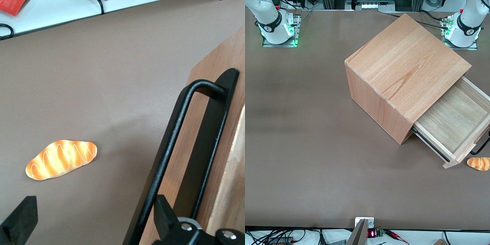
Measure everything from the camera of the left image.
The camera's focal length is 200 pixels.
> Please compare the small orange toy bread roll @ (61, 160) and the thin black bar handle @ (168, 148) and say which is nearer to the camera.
the thin black bar handle
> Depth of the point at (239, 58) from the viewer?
18.4 cm
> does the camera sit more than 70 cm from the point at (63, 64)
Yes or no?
no
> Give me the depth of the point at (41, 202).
35.4 cm
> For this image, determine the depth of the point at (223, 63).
20.2 cm
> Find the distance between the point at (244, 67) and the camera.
17.2 cm
